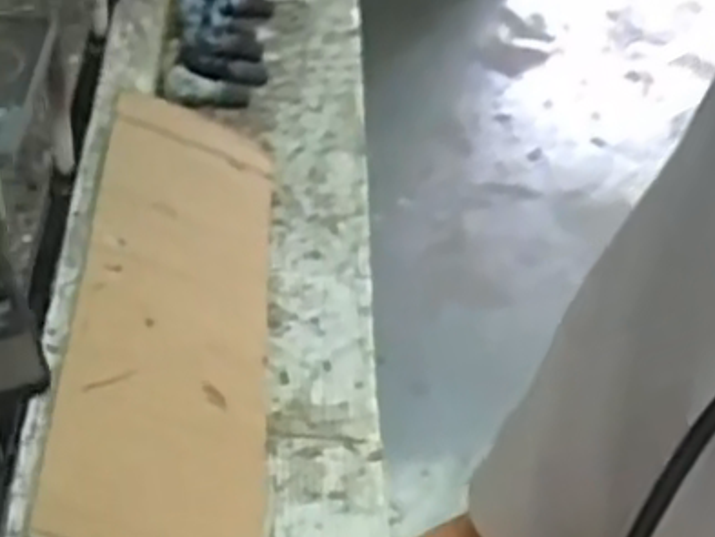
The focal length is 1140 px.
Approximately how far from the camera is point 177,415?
917 mm

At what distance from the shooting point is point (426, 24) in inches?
106.44

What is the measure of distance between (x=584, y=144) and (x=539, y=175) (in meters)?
0.173

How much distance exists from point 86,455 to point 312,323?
31.5cm

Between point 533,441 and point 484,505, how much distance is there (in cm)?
3.3

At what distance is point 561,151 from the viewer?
270.1 centimetres

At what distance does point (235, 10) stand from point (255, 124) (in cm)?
20.1

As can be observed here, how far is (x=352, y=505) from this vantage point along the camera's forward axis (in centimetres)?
92.7

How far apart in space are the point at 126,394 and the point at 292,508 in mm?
164

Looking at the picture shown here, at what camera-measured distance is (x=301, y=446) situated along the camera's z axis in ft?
3.161

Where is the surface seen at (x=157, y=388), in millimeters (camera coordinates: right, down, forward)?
(-164, 98, 915)

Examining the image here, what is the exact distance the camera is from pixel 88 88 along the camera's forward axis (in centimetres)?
122.9

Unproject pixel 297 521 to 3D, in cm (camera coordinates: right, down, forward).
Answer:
(-4.9, 20.3, 90.8)

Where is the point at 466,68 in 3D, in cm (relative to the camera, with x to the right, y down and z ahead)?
(23.7, -45.9, 277.3)

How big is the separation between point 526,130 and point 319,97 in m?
1.422

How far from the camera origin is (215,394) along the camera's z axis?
3.138 ft

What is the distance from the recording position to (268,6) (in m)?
1.469

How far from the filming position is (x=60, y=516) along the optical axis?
76.8 centimetres
